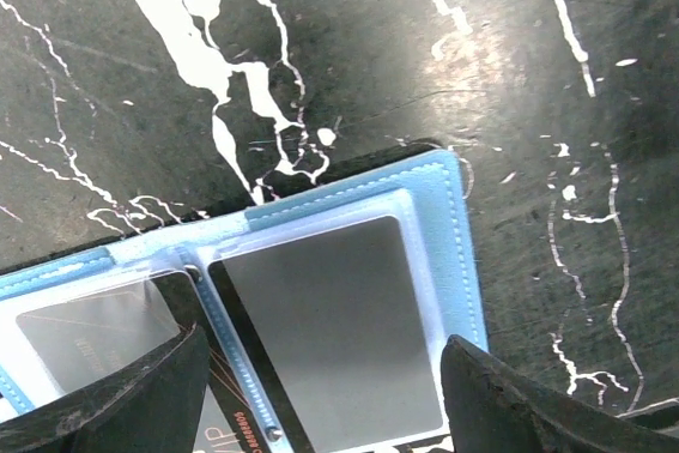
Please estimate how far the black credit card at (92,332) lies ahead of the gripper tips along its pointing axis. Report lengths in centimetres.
approximately 1 cm
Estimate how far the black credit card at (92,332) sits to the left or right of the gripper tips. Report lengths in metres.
left: 0.07 m
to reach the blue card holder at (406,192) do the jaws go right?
yes
